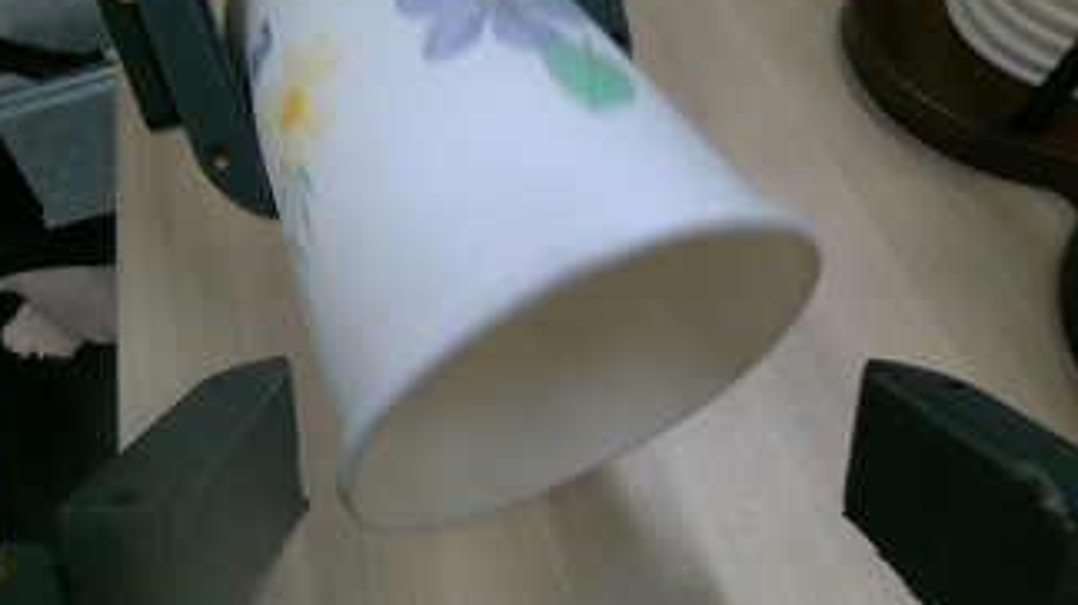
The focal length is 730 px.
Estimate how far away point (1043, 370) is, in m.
0.156
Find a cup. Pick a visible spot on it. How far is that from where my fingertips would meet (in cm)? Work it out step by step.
Where the fingertips would meet: pixel (564, 393), depth: about 11.2 cm
Cup: pixel (553, 277), depth: about 6.3 cm
Ahead = object depth - fingertip depth = 6.3 - 11.2 = -4.9 cm
Right of the fingertips: about -0.5 cm
Down from the fingertips: about -1.3 cm
Total distance = sqrt(ahead^2 + right^2 + down^2) = sqrt((-4.9)^2 + (-0.5)^2 + (-1.3)^2) = 5.1 cm
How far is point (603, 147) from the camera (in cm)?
7.2
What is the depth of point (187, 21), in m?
0.097
